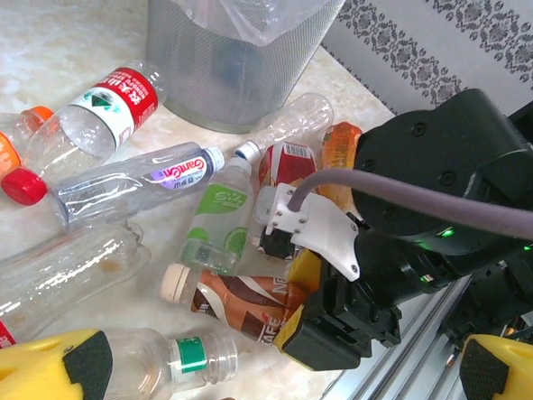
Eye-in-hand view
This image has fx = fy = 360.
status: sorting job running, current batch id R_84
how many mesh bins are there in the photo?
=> there is one mesh bin.
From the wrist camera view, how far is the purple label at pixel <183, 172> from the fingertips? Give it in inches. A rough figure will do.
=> 12
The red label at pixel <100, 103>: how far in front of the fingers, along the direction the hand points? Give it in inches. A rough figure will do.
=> 12
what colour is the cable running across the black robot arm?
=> the cable is a greyish purple.
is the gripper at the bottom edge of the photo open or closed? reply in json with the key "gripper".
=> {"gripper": "open"}
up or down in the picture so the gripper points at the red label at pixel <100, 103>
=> up
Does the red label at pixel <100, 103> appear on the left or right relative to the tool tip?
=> left
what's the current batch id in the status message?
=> the current batch id is R_84.
